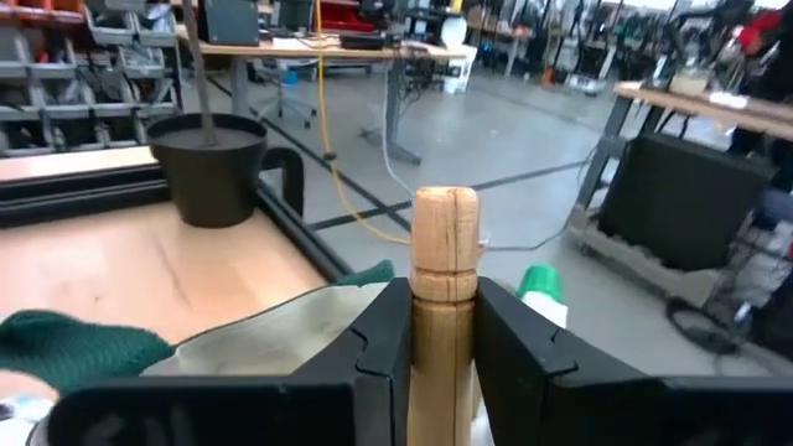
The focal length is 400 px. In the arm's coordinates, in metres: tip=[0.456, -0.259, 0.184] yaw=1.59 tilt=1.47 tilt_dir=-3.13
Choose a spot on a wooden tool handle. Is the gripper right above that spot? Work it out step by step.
Wooden tool handle: pixel (445, 265)
Where the gripper would land: (436, 292)
Gap right in the picture ≈ -0.001 m
Gap up in the picture ≈ -0.009 m (measured in the arm's xy plane; from this camera angle, the point appears above the landing spot)
Picture right, in the arm's axes = (cos(yaw), sin(yaw)) = (cos(1.59), sin(1.59)) = (-0.019, 1.000)
Picture up, in the arm's axes = (-sin(yaw), cos(yaw)) = (-1.000, -0.019)
Move = gap right × picture right + gap up × picture up = -0.001 × (-0.019, 1.000) + (-0.009) × (-1.000, -0.019) = (0.009, -0.001) m
Target = tip + move = (0.456, -0.259) + (0.009, -0.001) = (0.465, -0.260) m
Length of the move = √(0.009² + (-0.001)²) = 0.009 m
Lined up (within 0.02 m)? 0.009 < 0.02, so yes
